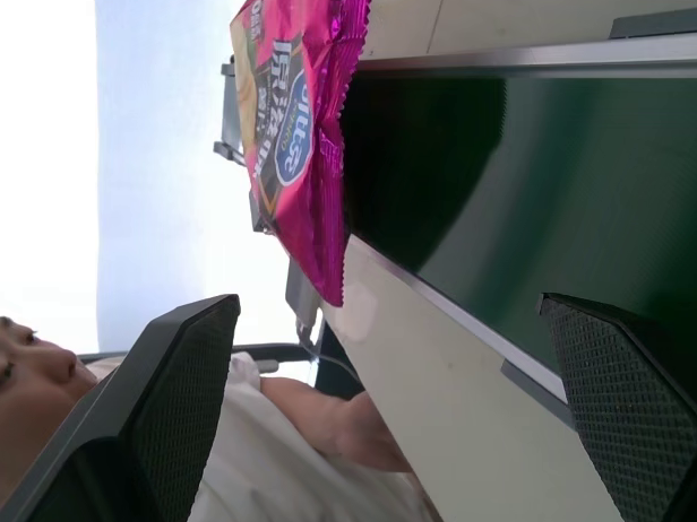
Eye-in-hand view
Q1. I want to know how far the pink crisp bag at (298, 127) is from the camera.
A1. 177 millimeters

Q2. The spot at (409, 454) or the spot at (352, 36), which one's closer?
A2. The spot at (352, 36)

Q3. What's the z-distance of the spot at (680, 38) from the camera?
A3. 97 millimeters

